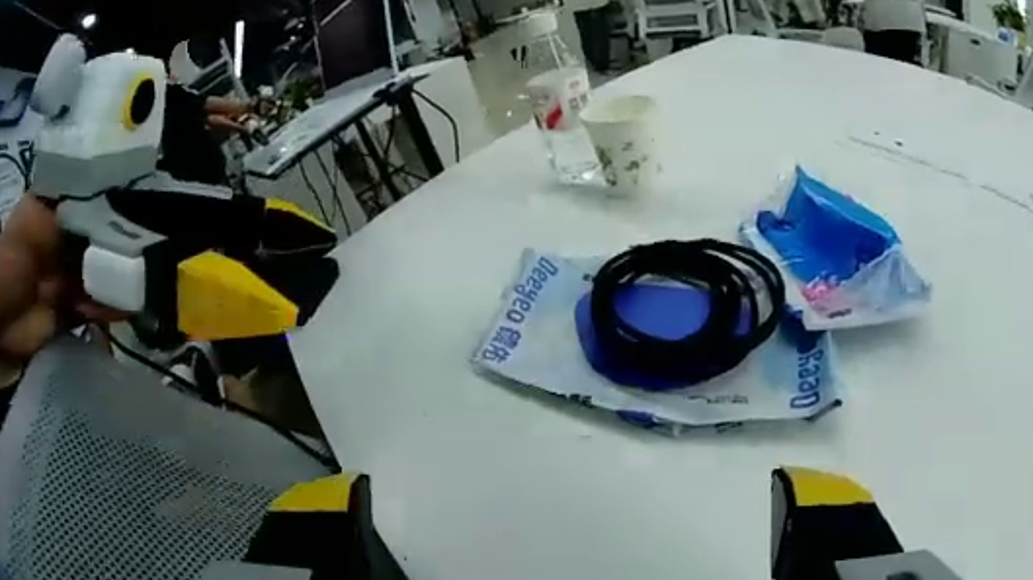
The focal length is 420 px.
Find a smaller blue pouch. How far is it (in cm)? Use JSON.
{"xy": [825, 243], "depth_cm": 22.6}
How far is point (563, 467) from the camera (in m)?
0.20
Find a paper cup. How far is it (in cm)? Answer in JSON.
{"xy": [621, 143], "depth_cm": 31.6}
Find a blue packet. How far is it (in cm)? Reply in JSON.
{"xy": [541, 331], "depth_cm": 26.0}
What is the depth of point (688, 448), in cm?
18.6
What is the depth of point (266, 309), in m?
0.11
